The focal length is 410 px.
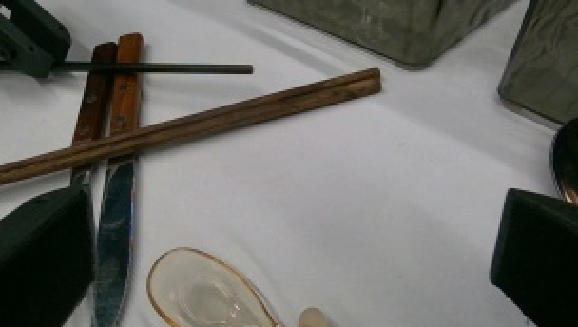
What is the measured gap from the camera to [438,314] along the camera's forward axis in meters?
0.136

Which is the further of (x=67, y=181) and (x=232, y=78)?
(x=232, y=78)

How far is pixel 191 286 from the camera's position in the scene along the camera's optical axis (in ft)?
0.484

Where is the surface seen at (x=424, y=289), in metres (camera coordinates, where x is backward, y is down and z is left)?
(-0.142, 0.042, -0.045)

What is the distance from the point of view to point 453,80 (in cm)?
21.6

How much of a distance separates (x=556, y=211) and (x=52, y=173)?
0.200m

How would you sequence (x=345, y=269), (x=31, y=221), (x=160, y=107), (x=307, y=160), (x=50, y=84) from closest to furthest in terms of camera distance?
(x=31, y=221)
(x=345, y=269)
(x=307, y=160)
(x=160, y=107)
(x=50, y=84)

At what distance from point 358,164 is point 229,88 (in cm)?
8.9

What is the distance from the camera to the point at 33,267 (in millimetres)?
64

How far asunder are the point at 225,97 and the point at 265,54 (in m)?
0.045

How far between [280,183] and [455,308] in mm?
80

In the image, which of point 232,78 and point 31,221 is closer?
point 31,221

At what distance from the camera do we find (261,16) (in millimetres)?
281

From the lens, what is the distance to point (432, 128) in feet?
0.637

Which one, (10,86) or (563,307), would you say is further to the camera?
(10,86)

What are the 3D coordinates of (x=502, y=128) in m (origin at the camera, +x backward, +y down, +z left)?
(-0.191, -0.015, -0.093)

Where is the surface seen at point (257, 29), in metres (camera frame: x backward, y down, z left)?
(-0.270, -0.087, 0.021)

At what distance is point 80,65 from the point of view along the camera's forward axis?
0.238 metres

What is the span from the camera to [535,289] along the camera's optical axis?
8.4 centimetres

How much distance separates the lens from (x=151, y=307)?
0.144m

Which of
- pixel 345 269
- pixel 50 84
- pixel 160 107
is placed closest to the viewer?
pixel 345 269

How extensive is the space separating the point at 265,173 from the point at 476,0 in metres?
0.146

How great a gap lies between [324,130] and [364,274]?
0.250ft
